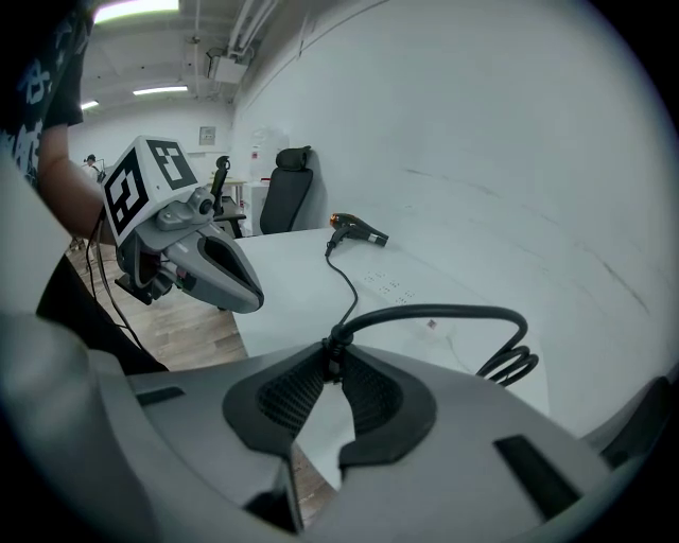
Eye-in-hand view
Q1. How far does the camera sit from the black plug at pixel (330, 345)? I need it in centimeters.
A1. 10.5

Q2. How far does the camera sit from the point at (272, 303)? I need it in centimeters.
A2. 28.0

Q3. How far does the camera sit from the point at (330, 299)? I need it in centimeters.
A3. 31.9

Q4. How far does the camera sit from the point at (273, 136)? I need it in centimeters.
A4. 105.6

